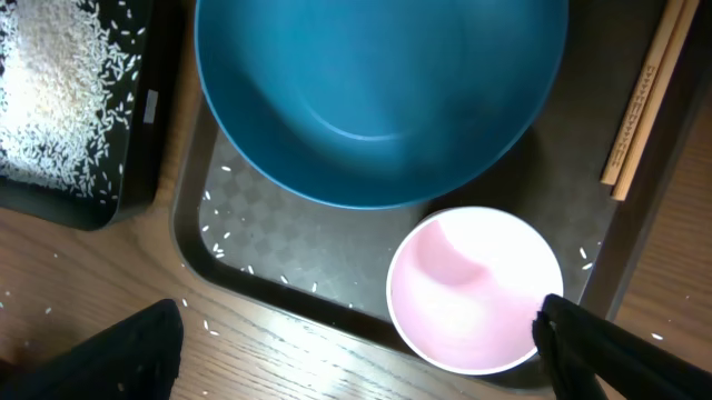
How far forward, along the gripper's axis, is the black tray at (307, 242) from the tips of the jaws?
A: 15.1 centimeters B: 7.1 centimeters
Answer:
A
Relative to the gripper's current aim, how far over and up or down is the bowl at (374, 95)?
A: right 1.4 centimeters, down 3.4 centimeters B: right 1.4 centimeters, up 3.4 centimeters
Answer:
B
How far am I from the small pinkish-white cup, measured at the fingertips?
A: 36.2 centimeters B: 16.5 centimeters
Answer:
B
What's the left-right separation from the fingertips to the black tray at (307, 242)?
A: left 3.3 centimeters B: right 3.3 centimeters
Answer:
A
How far back from the lens is the bowl at (374, 95)?
A: 13.1 centimeters B: 7.0 centimeters C: 24.3 centimeters
Answer:
C
